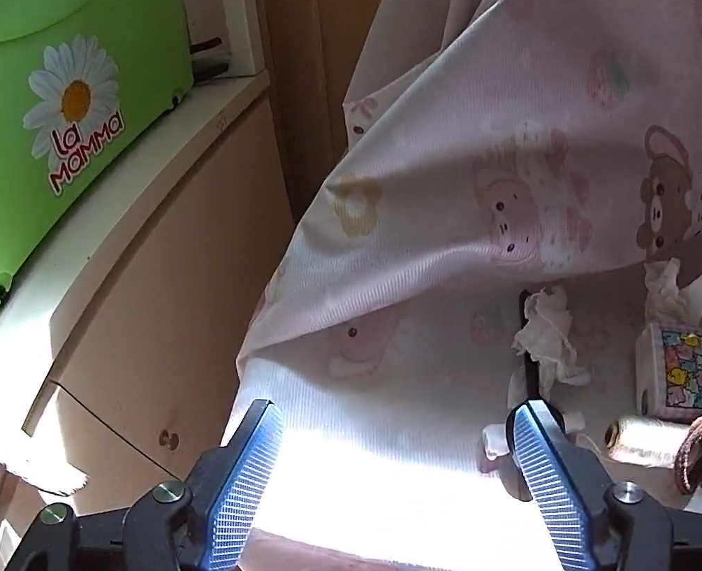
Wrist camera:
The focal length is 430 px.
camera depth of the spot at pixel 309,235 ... 23 centimeters.
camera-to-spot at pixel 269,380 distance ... 22 centimeters.
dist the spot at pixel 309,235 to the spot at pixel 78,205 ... 25 centimeters.
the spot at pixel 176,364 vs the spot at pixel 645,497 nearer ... The spot at pixel 645,497.
